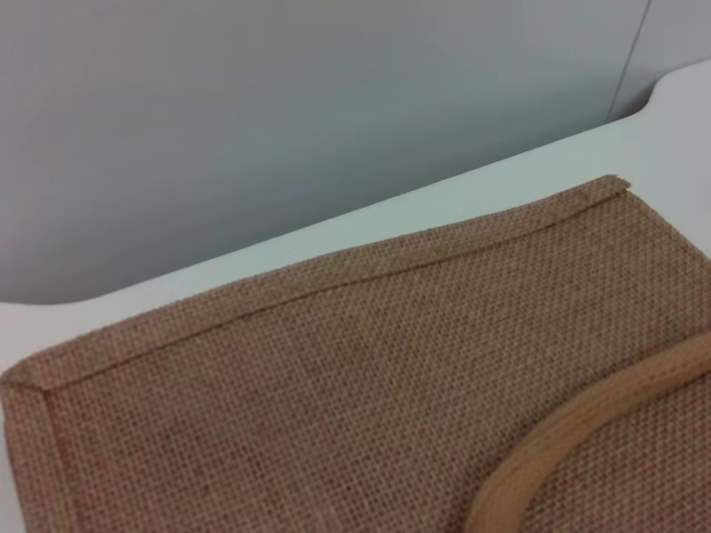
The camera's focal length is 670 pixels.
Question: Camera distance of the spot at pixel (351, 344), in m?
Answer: ~0.268 metres

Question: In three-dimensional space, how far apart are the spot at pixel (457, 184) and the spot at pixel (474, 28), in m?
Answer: ~0.072 metres

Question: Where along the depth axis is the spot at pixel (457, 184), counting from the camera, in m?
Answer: ~0.332 metres

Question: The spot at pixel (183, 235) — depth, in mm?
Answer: ~315 millimetres

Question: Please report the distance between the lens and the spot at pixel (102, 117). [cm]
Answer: ~25.7 centimetres

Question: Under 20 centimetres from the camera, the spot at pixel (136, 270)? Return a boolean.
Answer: false

